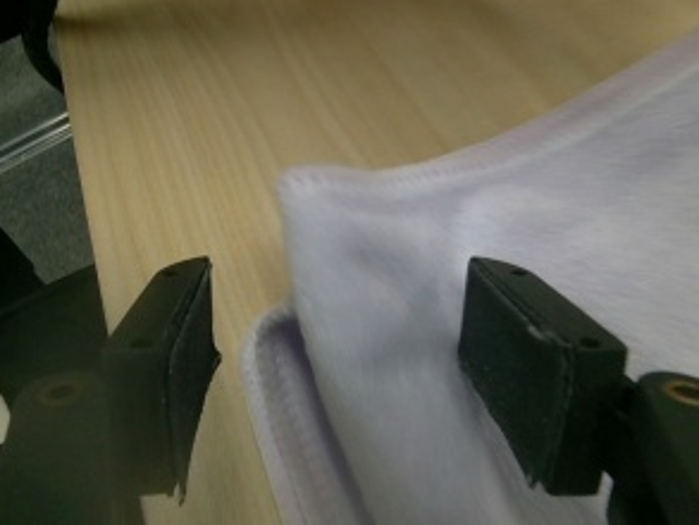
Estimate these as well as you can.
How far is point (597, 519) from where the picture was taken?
approx. 3.5 inches
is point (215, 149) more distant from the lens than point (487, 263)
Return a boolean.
true
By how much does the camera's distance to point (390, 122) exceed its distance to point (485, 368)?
approx. 2.7 inches
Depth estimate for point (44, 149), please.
approx. 44.2 inches
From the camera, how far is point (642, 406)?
approx. 2.7 inches
